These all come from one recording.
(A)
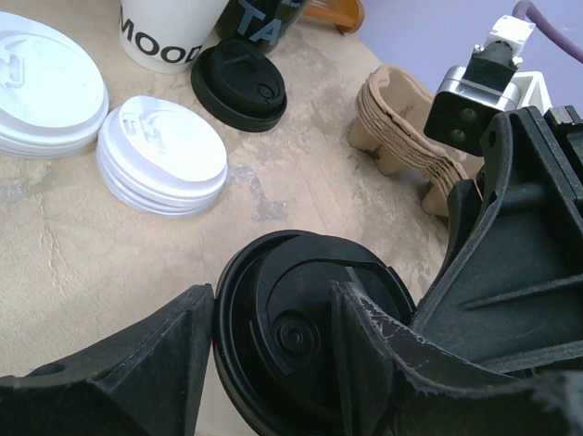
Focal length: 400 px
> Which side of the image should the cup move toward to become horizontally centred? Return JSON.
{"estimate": "right"}
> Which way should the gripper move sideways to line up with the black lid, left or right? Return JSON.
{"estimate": "left"}
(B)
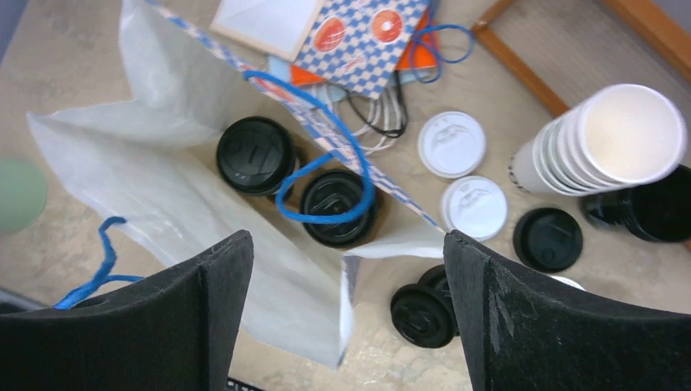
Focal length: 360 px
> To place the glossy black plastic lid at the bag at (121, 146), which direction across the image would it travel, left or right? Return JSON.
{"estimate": "left"}
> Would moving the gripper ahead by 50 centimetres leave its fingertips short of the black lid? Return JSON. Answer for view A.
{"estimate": false}
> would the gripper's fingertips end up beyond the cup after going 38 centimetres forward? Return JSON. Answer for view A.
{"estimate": true}
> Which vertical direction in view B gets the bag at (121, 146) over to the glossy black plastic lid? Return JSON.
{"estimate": "down"}
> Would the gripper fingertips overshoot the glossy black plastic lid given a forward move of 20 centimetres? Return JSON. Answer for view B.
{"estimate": true}
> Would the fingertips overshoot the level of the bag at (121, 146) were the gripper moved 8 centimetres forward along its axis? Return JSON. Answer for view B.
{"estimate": false}
